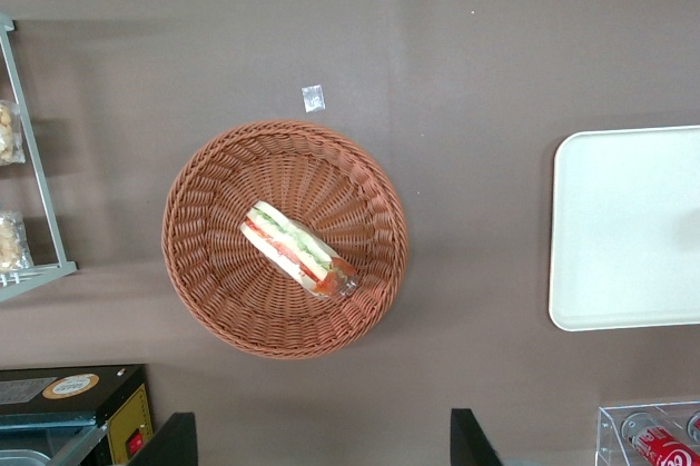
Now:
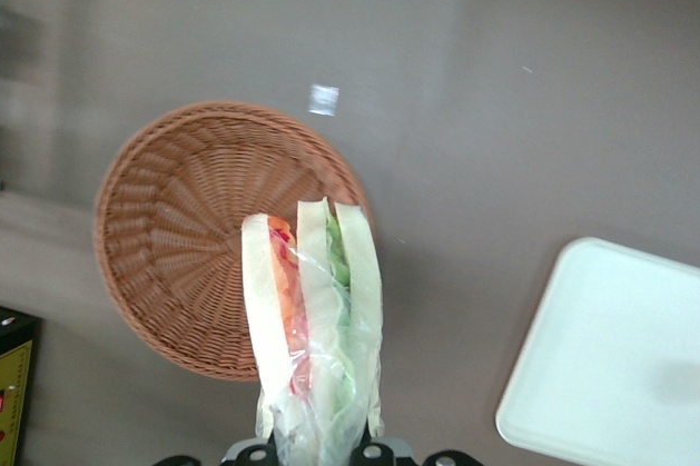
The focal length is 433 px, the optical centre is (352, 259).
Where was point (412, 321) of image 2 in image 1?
[450, 257]
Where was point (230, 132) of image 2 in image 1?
[249, 151]
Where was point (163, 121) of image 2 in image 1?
[193, 161]
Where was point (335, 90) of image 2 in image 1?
[320, 87]
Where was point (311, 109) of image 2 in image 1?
[305, 109]
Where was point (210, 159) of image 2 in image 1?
[239, 180]
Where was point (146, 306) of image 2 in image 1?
[228, 319]
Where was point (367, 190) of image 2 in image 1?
[376, 159]
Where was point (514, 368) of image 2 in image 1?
[550, 266]
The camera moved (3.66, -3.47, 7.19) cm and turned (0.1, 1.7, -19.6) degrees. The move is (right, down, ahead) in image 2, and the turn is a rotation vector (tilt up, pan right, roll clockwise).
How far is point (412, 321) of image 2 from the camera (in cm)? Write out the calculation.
In image 1: (450, 257)
Lens distortion: small
Corrected for the turn = (450, 257) rotated by (-0.1, -1.7, 19.6) degrees = (432, 288)
Disparity in y = 288 − 321 = -33 px
Pixels from centre = 288 − 259 = 29 px
Depth = (focal length × move down − pixels from centre × move ahead) ÷ disparity = (433 × (-3.47) − 29 × 7.19) ÷ (-33) = (-1502.51 − 208.51) ÷ (-33) = -1711.02 ÷ (-33) = 51.8 cm
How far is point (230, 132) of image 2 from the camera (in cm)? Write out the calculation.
In image 1: (249, 151)
Lens distortion: small
Corrected for the turn = (249, 151) rotated by (-0.1, -1.7, 19.6) degrees = (278, 120)
Disparity in x = 278 − 230 = 48 px
Pixels from centre = 278 − 352 = -74 px
Depth = (focal length × move right − pixels from centre × move ahead) ÷ disparity = (433 × 3.66 − (-74) × 7.19) ÷ 48 = (1584.78 − (-532.06)) ÷ 48 = 2116.84 ÷ 48 = 44.1 cm
